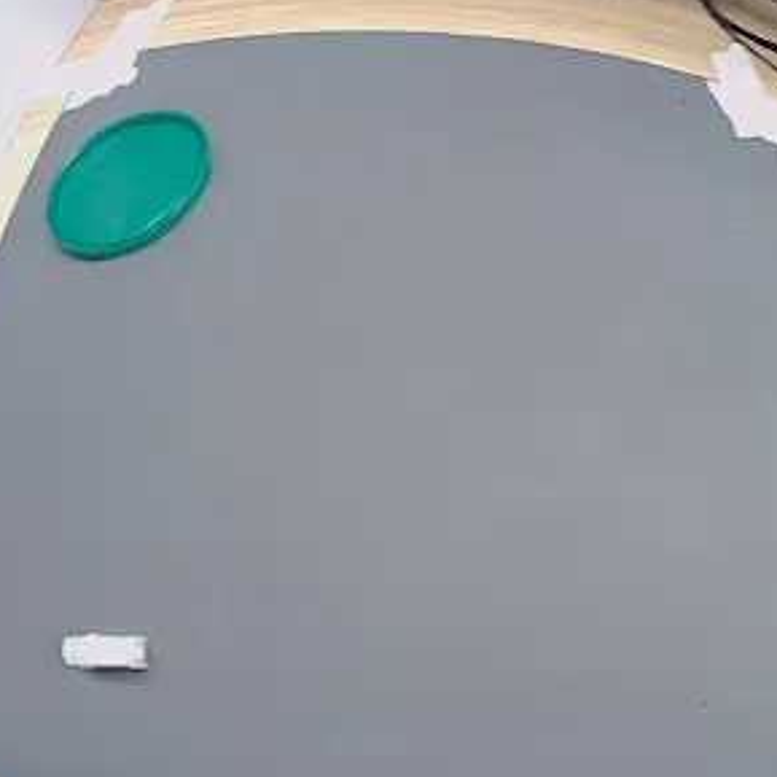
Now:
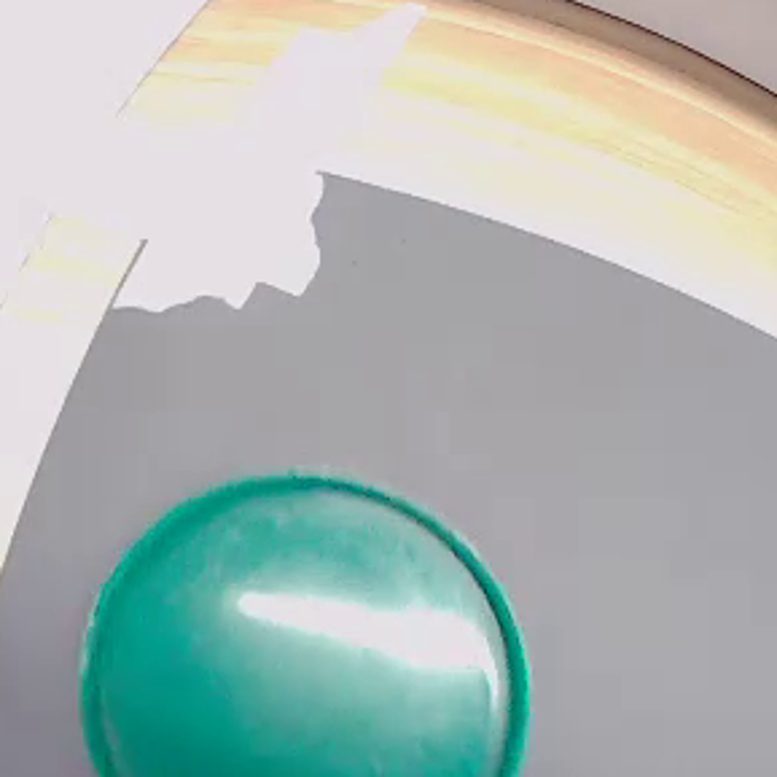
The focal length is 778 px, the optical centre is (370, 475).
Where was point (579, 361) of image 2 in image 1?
[236, 63]
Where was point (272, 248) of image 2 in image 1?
[125, 74]
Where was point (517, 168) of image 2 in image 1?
[218, 22]
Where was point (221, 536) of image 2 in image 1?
[105, 144]
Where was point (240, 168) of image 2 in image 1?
[113, 58]
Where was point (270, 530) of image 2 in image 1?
[122, 136]
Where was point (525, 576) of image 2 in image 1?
[214, 120]
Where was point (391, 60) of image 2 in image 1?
[172, 8]
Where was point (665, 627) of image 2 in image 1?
[275, 117]
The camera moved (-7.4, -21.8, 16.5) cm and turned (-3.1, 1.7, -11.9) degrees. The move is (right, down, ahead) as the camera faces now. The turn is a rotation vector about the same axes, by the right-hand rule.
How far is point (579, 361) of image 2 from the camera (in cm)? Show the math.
In image 1: (236, 63)
Lens distortion: too large to triangulate
Depth by eye ≈ 15.2 cm
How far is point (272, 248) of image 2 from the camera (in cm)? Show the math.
In image 1: (125, 74)
Lens distortion: too large to triangulate
Depth by eye ≈ 16.1 cm
